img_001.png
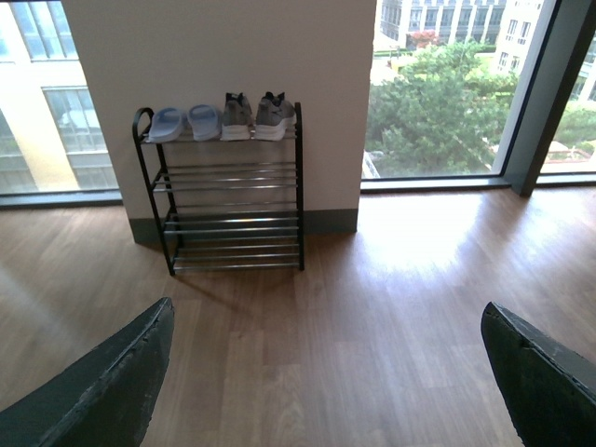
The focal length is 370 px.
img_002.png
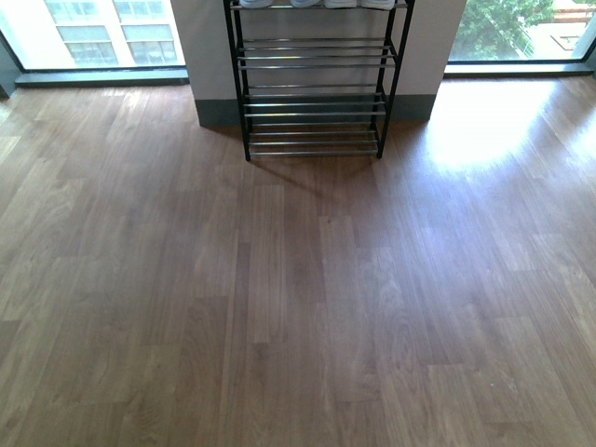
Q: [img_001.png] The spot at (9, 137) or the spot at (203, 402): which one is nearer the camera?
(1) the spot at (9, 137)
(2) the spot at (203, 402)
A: 2
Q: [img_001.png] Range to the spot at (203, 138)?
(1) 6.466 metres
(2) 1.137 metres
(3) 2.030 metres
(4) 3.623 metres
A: 2
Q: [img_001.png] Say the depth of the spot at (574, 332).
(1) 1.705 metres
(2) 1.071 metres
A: 2
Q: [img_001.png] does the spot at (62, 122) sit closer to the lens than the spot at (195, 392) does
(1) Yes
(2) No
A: 2
